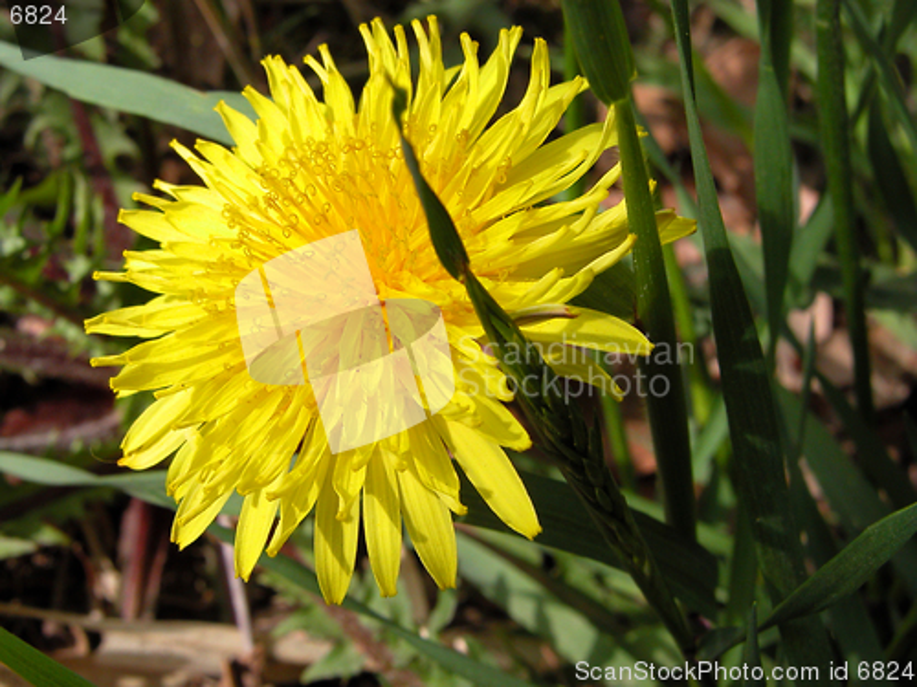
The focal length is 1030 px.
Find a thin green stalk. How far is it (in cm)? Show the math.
Location: (659, 334)
Opposite edges: (626, 99), (684, 535)
Size in the image = √((684 − 626)² + (535 − 99)²) = 440 px
True size ≈ 3.2 cm
Distance = focal length × true size ÷ size in the image = 1030 × 3.2 ÷ 440 = 7.5 cm
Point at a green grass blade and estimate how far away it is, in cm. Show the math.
Location: (591, 545)
Opposite edges: (463, 486), (716, 577)
Size in the image = √((716 − 463)² + (577 − 486)²) = 269 px
True size ≈ 2.1 cm
Distance = focal length × true size ÷ size in the image = 1030 × 2.1 ÷ 269 = 8.0 cm
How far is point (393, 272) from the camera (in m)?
0.082
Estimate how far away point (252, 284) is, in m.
0.084
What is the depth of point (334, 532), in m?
0.081
